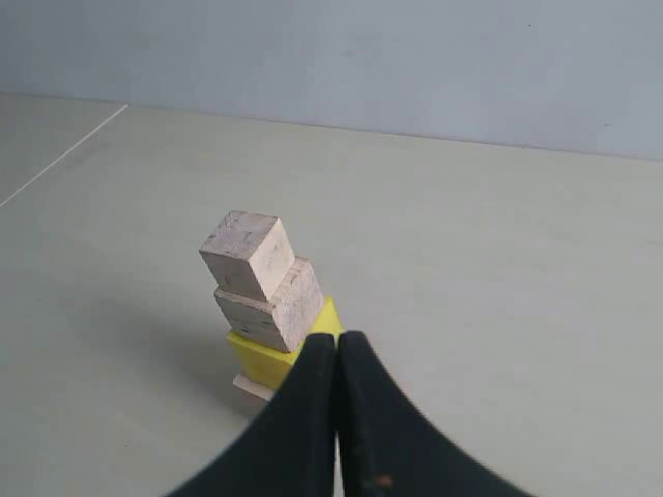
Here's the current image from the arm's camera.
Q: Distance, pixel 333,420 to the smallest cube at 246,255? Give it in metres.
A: Roughly 0.218 metres.
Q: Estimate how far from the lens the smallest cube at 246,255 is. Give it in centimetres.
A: 30.9 centimetres.
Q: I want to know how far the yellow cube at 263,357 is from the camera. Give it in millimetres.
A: The yellow cube at 263,357 sits about 369 millimetres away.
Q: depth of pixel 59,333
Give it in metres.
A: 0.604 metres.
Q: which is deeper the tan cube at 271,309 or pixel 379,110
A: It would be pixel 379,110.
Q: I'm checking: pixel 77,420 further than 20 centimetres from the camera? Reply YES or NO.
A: YES
